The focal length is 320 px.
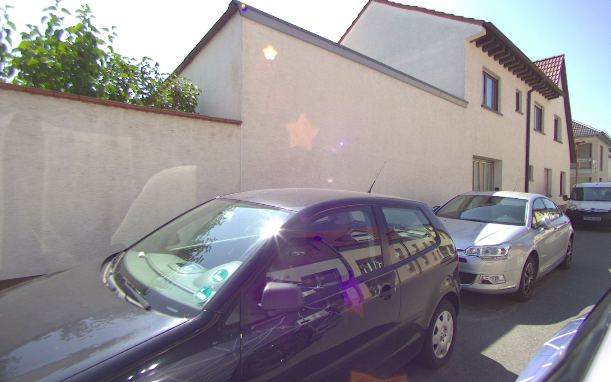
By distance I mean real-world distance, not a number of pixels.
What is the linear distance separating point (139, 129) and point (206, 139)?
0.81 meters

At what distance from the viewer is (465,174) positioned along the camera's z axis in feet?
30.3

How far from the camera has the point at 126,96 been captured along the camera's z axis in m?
4.53

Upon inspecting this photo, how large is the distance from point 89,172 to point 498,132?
12.0m

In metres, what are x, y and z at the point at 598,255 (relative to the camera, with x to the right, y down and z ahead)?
(6.86, 1.50, 7.29)

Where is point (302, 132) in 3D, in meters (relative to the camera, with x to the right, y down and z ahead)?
(0.02, -0.88, 5.26)

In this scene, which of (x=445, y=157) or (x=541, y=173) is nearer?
(x=445, y=157)

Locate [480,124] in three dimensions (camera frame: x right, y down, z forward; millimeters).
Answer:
(5645, -1898, 9976)

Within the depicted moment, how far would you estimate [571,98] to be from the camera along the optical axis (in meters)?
17.7

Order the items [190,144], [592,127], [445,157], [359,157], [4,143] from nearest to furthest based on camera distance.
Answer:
[4,143] < [190,144] < [359,157] < [445,157] < [592,127]

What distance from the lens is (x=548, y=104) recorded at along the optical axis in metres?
15.3

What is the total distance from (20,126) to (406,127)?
21.7 ft

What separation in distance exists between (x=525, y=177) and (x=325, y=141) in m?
11.6

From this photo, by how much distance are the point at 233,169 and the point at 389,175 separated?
3.71 meters

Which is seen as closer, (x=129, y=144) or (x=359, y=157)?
(x=129, y=144)

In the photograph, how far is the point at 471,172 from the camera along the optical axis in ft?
31.5

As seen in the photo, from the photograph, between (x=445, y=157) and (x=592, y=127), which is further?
(x=592, y=127)

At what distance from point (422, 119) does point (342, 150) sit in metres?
2.92

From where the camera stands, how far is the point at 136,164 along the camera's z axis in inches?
142

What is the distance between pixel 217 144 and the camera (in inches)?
169

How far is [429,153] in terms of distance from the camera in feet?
25.9

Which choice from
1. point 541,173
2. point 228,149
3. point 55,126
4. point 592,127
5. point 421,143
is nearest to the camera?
point 55,126

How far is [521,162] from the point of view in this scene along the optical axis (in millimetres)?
12680
